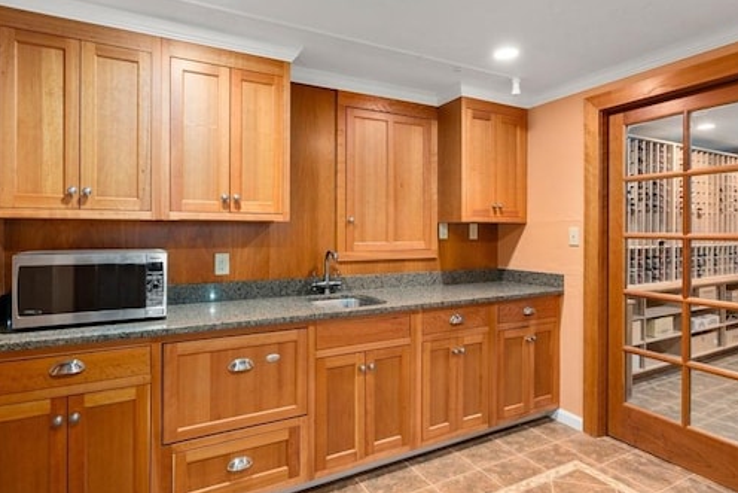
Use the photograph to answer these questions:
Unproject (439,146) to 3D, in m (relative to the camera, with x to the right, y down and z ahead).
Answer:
(0.53, -0.73, 3.25)

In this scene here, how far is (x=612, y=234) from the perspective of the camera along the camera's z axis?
2.74 meters

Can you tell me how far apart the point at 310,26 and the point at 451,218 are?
1538 mm

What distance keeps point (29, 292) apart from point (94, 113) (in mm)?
806

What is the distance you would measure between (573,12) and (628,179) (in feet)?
3.73

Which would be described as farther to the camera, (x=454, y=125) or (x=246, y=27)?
(x=454, y=125)

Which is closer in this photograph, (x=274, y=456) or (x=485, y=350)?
(x=274, y=456)

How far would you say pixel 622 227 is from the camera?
2680mm

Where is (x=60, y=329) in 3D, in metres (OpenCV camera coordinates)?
(-1.24, 0.34, 1.91)

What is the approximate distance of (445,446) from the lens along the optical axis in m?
2.73

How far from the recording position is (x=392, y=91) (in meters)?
3.08

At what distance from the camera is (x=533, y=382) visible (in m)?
2.95

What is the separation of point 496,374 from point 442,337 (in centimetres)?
50

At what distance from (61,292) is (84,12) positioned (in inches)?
47.8

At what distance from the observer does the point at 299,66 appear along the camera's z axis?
9.04 feet

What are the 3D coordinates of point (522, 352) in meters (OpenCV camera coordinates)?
(1.03, 0.70, 2.91)

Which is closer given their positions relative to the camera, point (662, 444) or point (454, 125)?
point (662, 444)

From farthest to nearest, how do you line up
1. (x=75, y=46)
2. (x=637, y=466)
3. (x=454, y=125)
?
(x=454, y=125)
(x=637, y=466)
(x=75, y=46)

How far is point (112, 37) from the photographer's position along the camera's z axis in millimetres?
2099

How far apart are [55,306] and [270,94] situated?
1.38 meters

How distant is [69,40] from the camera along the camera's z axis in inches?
80.2

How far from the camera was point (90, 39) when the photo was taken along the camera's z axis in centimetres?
206

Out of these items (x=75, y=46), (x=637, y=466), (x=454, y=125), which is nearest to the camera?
(x=75, y=46)
